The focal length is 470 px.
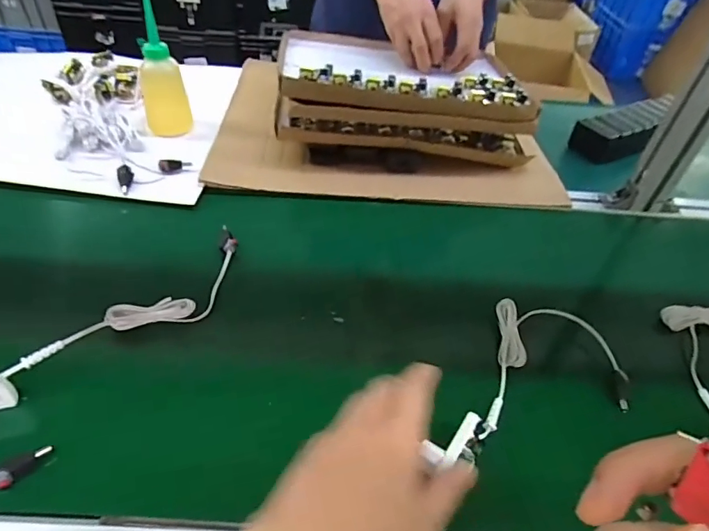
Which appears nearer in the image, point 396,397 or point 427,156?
point 396,397

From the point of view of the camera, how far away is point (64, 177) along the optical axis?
58.9cm

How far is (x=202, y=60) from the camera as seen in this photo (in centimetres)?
244.6

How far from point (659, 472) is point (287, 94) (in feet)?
1.81

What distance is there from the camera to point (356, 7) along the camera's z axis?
86.0cm

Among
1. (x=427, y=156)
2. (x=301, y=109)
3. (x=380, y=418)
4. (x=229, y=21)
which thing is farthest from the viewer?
(x=229, y=21)

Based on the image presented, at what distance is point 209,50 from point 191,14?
0.17 meters

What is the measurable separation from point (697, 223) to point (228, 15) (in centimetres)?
238.6

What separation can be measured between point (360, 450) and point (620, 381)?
0.975ft

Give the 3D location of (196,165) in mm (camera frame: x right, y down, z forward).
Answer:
(-213, -134, 628)

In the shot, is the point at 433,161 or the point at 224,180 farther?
the point at 433,161

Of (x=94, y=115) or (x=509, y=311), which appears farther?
(x=94, y=115)

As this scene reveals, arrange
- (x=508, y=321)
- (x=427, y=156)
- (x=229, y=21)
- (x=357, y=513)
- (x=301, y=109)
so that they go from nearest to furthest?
(x=357, y=513) → (x=508, y=321) → (x=301, y=109) → (x=427, y=156) → (x=229, y=21)

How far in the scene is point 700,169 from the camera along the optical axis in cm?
117.7

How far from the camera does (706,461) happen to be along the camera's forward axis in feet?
0.48

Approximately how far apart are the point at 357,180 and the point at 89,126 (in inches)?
14.74

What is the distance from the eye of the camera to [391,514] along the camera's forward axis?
260mm

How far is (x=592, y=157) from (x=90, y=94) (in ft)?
2.58

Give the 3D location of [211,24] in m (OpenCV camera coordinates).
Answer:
(-0.731, -1.225, 2.377)

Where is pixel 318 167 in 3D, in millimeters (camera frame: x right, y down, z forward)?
(-52, -139, 665)

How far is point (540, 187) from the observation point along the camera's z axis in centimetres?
67.9

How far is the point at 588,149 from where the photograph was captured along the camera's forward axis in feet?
2.45

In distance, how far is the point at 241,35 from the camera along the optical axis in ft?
7.85
